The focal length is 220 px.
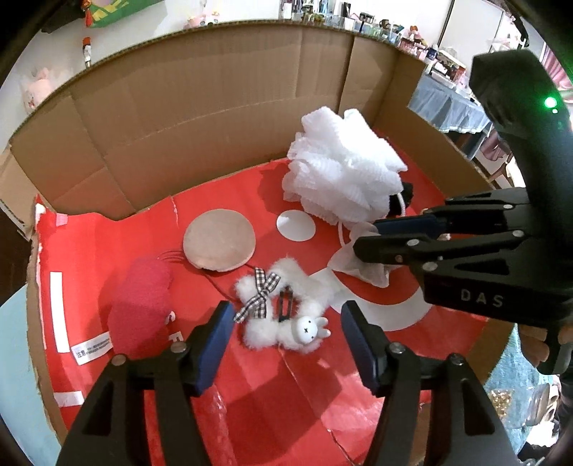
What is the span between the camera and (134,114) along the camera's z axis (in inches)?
3.92

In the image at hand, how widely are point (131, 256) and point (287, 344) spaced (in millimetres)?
141

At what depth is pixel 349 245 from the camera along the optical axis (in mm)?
161

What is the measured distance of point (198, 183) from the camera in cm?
18.6

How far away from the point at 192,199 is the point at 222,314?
0.398 ft

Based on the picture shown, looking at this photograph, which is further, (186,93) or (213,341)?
(186,93)

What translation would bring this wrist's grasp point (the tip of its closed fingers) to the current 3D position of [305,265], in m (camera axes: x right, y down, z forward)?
(0.014, -0.022, 0.029)

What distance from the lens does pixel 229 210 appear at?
0.539 ft

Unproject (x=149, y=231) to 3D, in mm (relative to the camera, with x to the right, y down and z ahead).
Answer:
(-118, -15, 162)

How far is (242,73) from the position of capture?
0.116m

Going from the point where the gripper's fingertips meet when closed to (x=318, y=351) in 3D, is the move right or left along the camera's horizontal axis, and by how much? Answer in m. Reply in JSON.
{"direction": "right", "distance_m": 0.021}

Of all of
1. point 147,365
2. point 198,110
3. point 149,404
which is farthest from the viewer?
point 198,110

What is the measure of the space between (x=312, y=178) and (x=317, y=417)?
0.159m

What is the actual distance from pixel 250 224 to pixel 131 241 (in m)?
0.107

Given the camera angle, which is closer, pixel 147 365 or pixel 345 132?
pixel 147 365

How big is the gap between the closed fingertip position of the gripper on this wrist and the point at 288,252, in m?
0.045

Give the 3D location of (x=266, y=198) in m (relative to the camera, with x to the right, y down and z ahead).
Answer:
(-0.018, -0.044, 0.186)

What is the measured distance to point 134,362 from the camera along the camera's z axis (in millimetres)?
65

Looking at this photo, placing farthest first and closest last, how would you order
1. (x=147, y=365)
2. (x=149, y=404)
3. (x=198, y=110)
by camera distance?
(x=198, y=110) > (x=149, y=404) > (x=147, y=365)

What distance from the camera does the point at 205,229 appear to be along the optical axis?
0.152m

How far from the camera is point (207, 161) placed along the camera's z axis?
0.171 m

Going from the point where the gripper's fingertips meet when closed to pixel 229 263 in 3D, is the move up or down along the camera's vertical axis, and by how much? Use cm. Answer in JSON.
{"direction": "up", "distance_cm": 2.5}

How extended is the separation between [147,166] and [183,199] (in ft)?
0.154

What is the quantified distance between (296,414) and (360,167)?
0.556ft

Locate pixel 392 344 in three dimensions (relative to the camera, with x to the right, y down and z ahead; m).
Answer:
(0.042, 0.038, 0.074)

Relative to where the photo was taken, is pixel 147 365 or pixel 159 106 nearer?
pixel 147 365

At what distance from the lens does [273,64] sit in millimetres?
119
